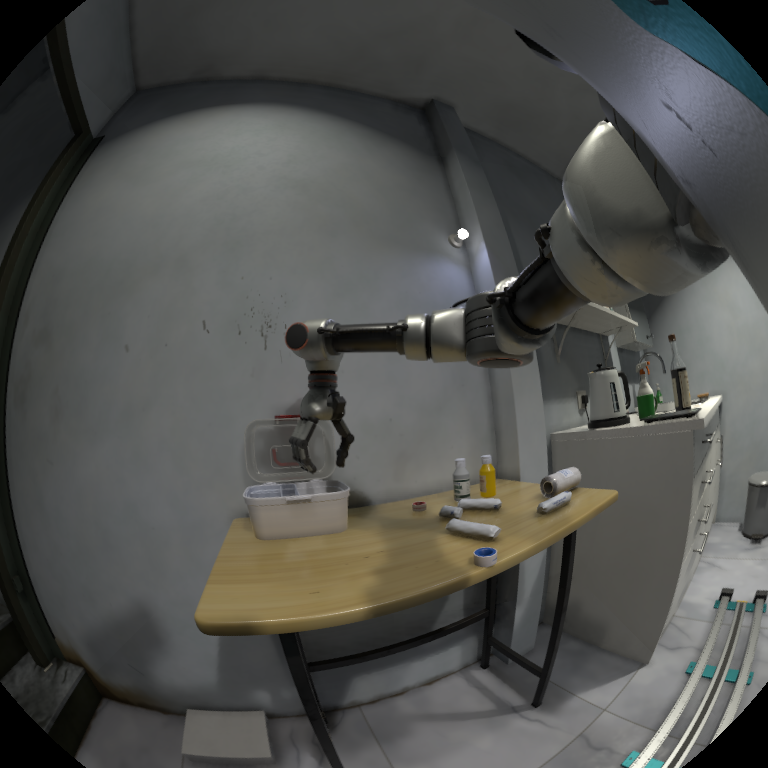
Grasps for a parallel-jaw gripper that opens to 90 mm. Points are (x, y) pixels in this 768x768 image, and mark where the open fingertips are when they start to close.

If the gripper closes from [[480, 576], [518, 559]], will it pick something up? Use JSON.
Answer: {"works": false, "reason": "misses"}

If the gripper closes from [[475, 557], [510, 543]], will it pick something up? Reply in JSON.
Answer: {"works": false, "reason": "finger_hits_object"}

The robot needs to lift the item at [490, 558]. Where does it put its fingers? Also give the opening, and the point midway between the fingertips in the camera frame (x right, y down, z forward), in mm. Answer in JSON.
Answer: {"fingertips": [[466, 561], [503, 559]], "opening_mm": 53, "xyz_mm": [139, 244, 337]}

